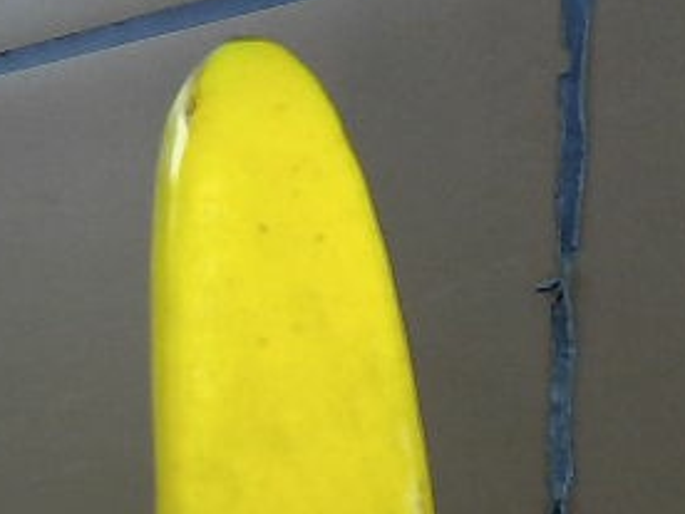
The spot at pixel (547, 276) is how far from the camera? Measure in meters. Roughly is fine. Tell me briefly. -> The spot at pixel (547, 276) has a depth from the camera of 0.34 m.
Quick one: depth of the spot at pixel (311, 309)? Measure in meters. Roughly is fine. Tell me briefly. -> The spot at pixel (311, 309) lies at roughly 0.13 m from the camera.
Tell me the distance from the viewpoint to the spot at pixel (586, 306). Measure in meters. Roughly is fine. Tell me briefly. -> The depth of the spot at pixel (586, 306) is 0.33 m.
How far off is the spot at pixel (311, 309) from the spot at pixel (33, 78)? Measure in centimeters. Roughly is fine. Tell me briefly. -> The spot at pixel (33, 78) and the spot at pixel (311, 309) are 38 cm apart.
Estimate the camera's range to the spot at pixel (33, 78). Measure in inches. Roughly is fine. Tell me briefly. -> The spot at pixel (33, 78) appears at a camera distance of 19 in.
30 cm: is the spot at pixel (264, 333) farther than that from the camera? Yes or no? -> No.
